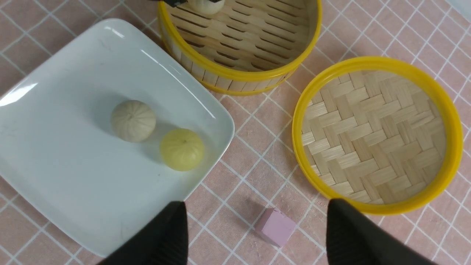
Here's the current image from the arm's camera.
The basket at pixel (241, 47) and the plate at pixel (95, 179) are 26.0 cm apart.
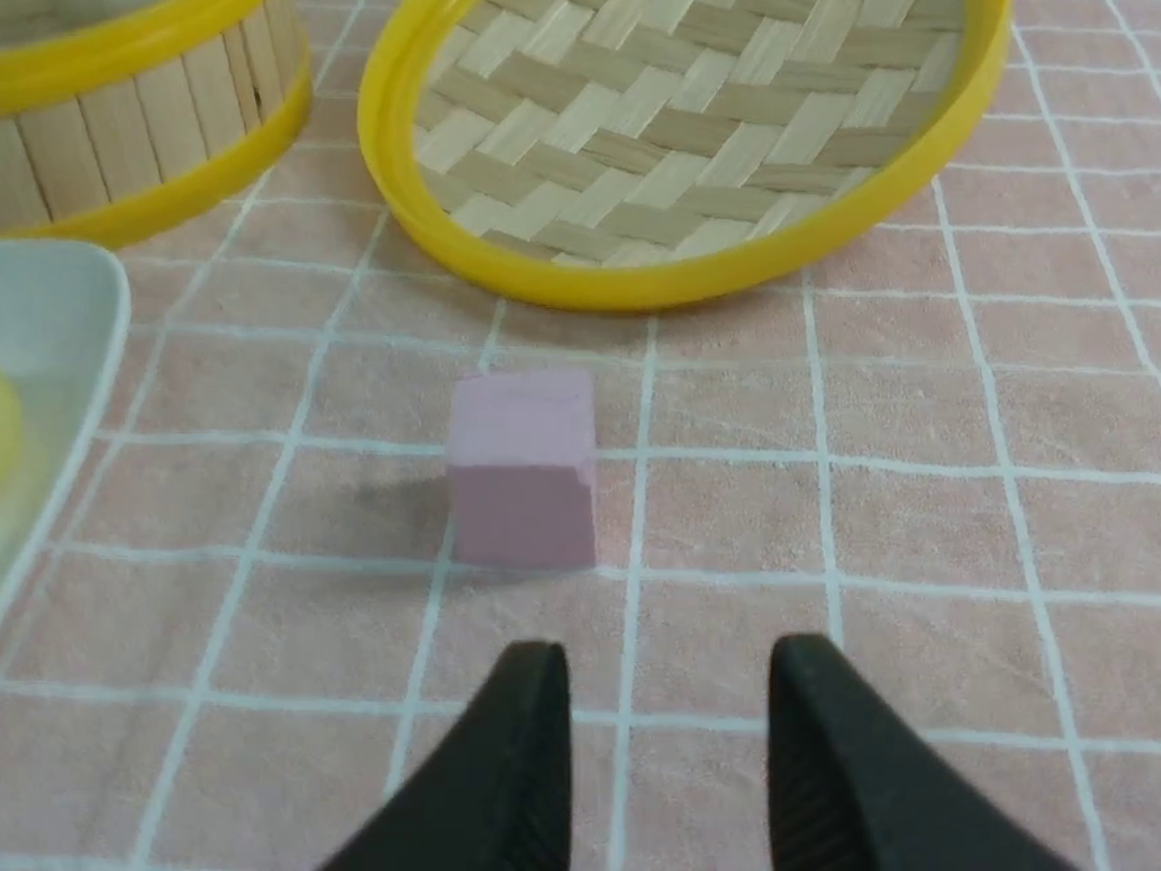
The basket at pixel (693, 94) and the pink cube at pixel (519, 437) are 19.9 cm apart.
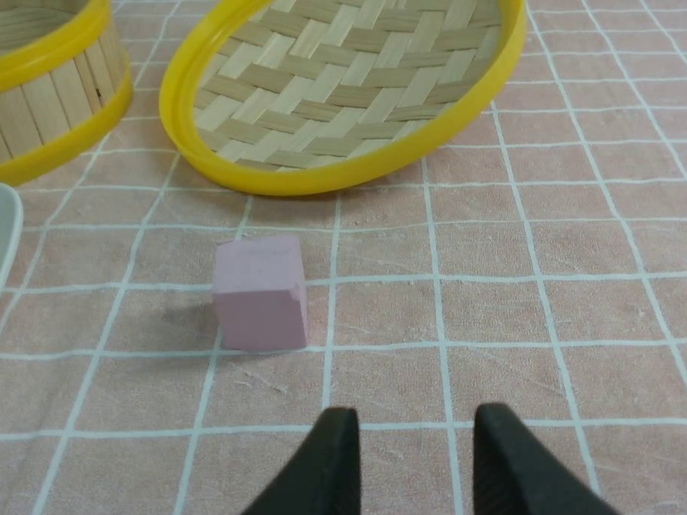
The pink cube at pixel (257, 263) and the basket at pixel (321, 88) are 18.5 cm apart.
